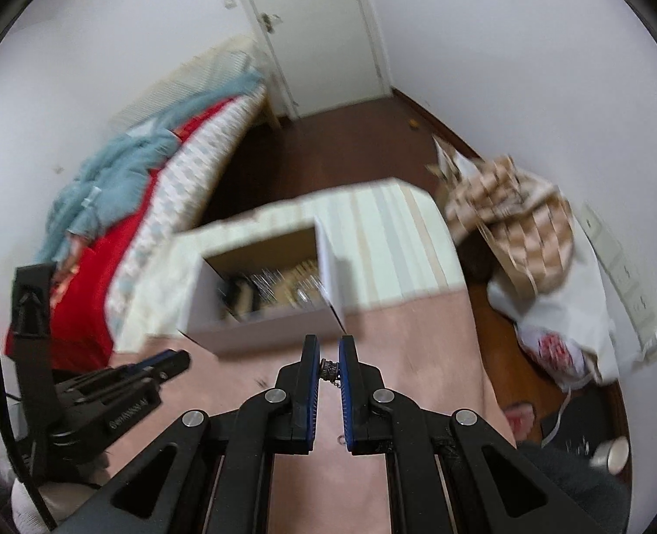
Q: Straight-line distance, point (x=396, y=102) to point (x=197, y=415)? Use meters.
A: approx 2.339 m
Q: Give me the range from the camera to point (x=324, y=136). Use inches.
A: The depth is 66.7 in.
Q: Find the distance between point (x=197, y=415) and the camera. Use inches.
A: The depth is 2.3 in.
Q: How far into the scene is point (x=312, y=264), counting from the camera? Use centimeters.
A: 36.6 cm or so.
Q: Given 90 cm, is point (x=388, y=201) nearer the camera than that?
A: Yes
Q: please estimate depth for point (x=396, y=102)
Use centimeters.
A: That's 184.9 cm.
